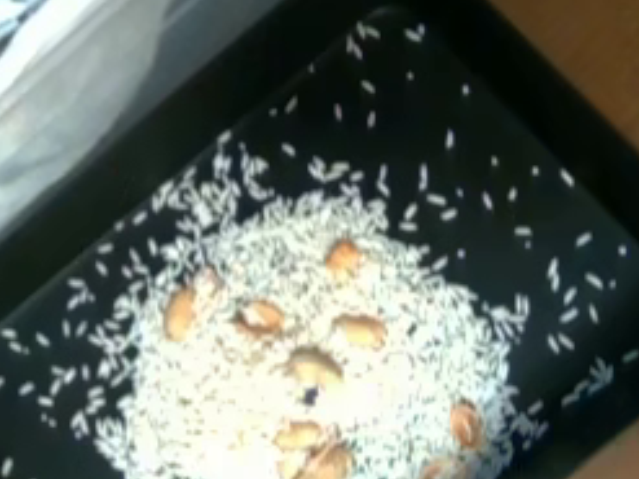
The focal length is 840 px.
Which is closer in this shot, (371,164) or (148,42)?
(148,42)

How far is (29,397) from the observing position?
330 mm

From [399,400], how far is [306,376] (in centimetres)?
3.6

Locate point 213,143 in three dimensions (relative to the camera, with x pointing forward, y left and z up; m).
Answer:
(0.338, 0.043, 0.039)

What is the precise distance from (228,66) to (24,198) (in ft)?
0.304

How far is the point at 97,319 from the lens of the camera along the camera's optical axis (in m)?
0.332

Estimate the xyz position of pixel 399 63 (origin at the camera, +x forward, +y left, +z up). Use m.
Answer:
(0.335, -0.031, 0.070)

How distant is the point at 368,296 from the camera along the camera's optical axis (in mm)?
320

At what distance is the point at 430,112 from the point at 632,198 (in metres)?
0.081

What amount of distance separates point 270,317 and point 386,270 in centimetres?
4.8

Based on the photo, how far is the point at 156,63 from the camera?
31.0cm

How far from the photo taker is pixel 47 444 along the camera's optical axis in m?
0.326

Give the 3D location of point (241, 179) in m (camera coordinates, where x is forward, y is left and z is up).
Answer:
(0.334, 0.031, 0.024)

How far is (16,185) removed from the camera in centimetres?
30.5

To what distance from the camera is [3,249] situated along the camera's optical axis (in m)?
0.310

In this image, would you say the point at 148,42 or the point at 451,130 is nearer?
the point at 148,42

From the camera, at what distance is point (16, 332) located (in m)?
0.335

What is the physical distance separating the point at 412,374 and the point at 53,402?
5.57 inches

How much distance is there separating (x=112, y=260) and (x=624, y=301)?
0.196 meters

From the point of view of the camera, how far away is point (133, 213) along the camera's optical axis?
1.105 feet
